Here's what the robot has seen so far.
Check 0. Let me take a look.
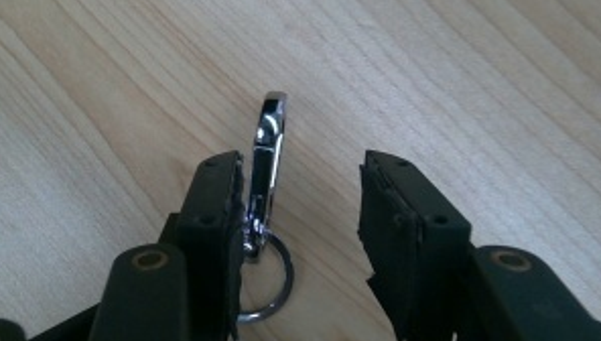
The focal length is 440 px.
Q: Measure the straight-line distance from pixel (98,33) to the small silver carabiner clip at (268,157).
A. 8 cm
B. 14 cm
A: A
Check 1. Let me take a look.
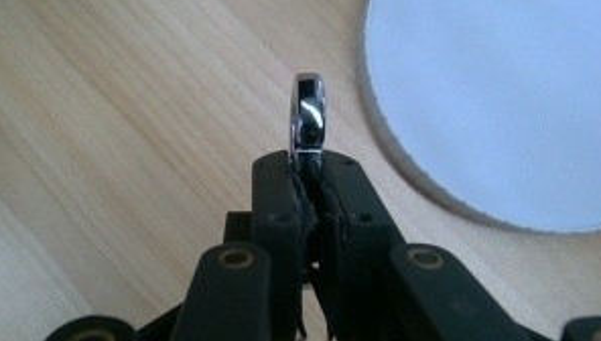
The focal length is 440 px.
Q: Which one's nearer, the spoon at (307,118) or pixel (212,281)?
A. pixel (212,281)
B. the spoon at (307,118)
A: A
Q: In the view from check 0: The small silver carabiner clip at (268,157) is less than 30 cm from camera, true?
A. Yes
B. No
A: A
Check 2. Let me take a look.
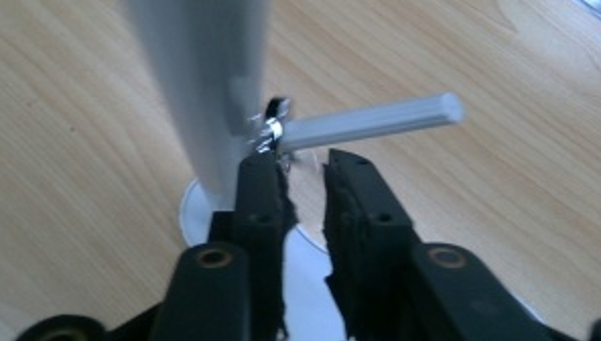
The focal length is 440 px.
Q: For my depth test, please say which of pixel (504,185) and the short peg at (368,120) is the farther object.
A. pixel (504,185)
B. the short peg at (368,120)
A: A
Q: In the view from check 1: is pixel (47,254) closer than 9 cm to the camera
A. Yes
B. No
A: B
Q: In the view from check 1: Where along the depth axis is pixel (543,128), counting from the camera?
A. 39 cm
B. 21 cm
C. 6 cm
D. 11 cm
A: B
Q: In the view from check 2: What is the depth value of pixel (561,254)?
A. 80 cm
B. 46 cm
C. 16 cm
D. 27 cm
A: D
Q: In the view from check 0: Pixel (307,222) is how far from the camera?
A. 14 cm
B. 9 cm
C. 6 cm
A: A
